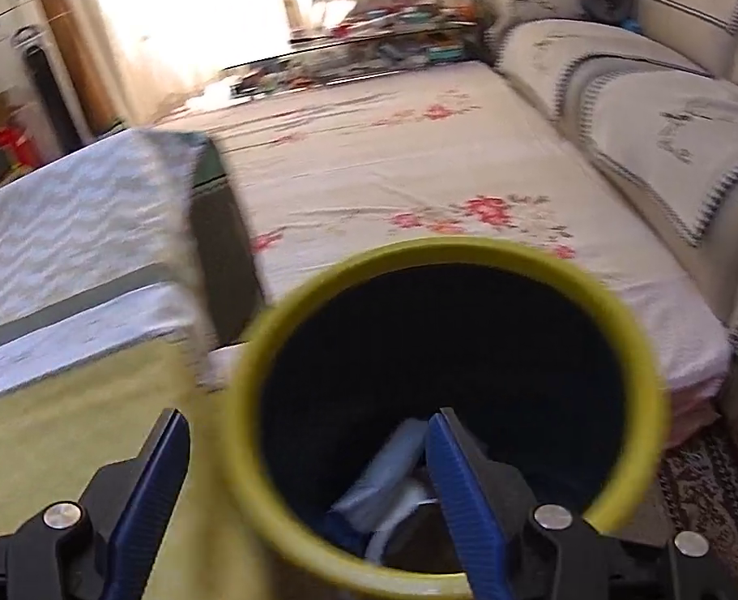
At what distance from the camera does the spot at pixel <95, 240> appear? Roughly 32.8 cm from the viewpoint.
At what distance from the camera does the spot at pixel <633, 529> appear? Roughly 74.6 cm from the viewpoint.
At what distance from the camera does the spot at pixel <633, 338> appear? Roughly 24.3 cm from the viewpoint.
